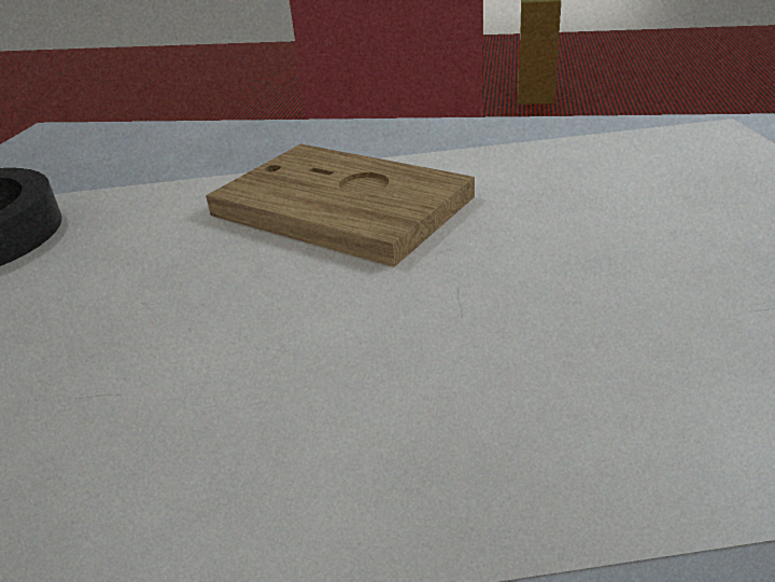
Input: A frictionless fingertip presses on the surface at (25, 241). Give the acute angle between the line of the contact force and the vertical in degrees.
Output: 90 degrees
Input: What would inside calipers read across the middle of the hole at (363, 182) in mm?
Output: 31 millimetres
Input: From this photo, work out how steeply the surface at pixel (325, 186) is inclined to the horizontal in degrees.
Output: 0 degrees
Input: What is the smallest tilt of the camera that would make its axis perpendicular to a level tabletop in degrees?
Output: 57 degrees
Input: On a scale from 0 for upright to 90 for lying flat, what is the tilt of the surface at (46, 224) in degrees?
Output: 0 degrees
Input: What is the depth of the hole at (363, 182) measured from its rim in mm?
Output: 3 millimetres
